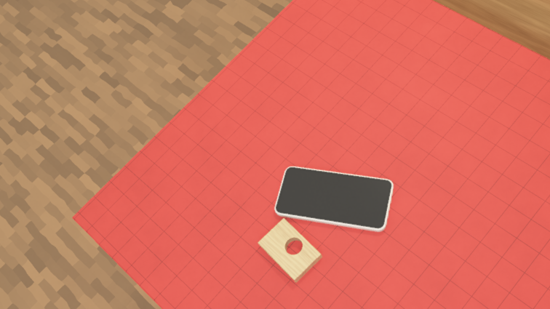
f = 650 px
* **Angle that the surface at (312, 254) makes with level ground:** 1°
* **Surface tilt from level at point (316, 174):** 0°
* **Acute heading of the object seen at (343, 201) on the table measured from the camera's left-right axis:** 15°
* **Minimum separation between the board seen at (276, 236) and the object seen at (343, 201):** 0.005 metres
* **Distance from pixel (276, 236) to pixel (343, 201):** 0.099 metres
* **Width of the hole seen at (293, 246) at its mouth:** 0.023 metres
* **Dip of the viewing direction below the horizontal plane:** 59°
